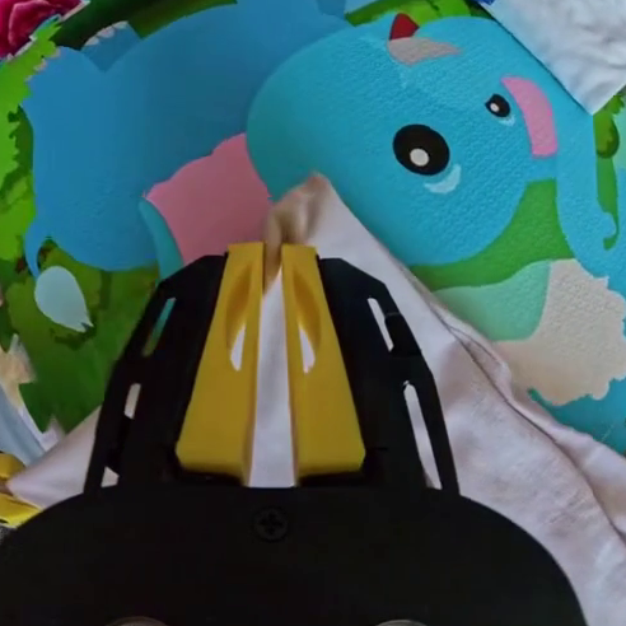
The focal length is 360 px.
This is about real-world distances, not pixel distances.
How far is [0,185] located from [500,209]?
42.7 cm

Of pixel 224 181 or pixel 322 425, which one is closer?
pixel 322 425

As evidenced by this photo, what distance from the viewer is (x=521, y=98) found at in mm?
256

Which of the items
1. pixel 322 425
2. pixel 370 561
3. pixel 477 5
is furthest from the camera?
pixel 477 5

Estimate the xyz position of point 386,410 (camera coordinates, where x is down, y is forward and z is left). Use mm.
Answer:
(20, 73, -15)

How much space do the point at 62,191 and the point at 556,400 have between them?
16.35 inches

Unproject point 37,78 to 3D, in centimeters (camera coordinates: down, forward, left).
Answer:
(-22.0, 23.0, 26.9)

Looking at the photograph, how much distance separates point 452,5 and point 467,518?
41.6 centimetres

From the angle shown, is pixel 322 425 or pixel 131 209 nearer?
pixel 322 425

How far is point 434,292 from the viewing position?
0.24 meters

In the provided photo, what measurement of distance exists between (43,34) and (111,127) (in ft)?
0.60

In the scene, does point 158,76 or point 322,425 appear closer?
point 322,425

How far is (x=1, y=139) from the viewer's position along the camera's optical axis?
22.9cm

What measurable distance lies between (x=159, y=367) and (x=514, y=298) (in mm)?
246

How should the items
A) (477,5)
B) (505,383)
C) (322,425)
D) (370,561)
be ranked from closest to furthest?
(370,561)
(322,425)
(505,383)
(477,5)

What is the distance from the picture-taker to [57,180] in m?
0.23

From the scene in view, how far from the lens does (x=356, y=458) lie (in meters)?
0.07

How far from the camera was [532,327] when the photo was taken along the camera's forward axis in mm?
240

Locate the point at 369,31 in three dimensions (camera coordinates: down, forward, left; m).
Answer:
(-0.247, 0.254, -0.058)

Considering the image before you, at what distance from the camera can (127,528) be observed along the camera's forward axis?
0.05 metres

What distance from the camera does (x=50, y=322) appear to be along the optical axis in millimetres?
228

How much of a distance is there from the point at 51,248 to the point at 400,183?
273 mm

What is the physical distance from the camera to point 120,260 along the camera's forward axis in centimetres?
23.1
